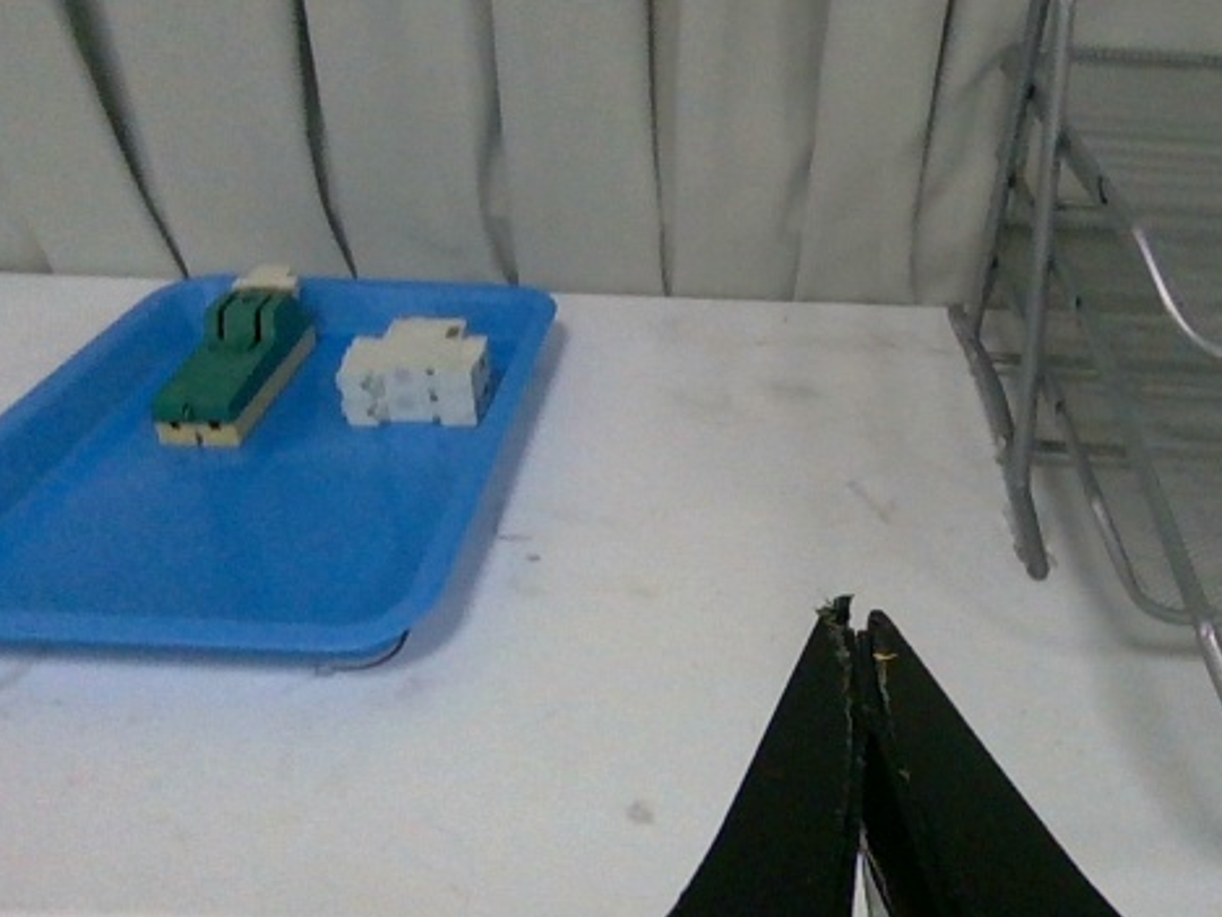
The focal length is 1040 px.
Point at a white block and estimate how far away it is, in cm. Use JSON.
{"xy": [415, 376], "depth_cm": 58.3}
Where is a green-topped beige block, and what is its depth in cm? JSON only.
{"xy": [233, 352], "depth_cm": 61.1}
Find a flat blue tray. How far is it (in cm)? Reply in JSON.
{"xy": [69, 561], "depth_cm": 49.2}
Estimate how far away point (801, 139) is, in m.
0.671
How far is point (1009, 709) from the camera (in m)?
0.433
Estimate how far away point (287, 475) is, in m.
0.554
